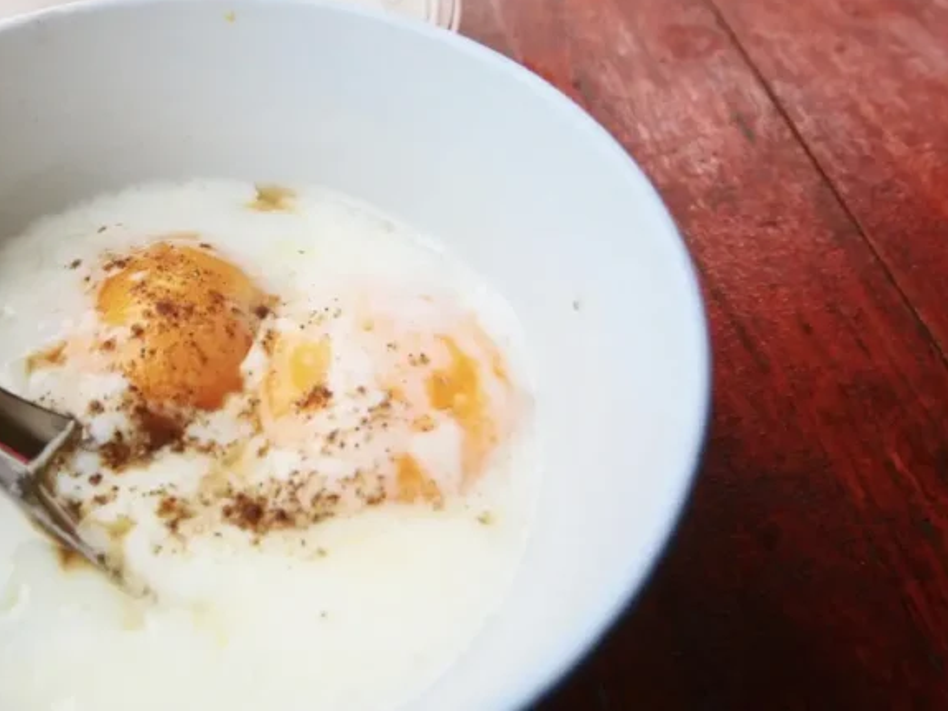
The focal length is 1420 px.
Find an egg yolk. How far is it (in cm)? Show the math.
Pixel: (408, 390)
Edges: (266, 375), (505, 416)
Apparent size = √((505 - 266)² + (416 - 375)²) = 242 px
True size ≈ 3.9 cm
Distance from the camera = focal length · true size / apparent size = 1420 · 3.9 / 242 = 22.9 cm
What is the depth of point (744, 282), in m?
0.252
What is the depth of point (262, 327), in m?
0.244
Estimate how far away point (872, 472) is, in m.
0.223
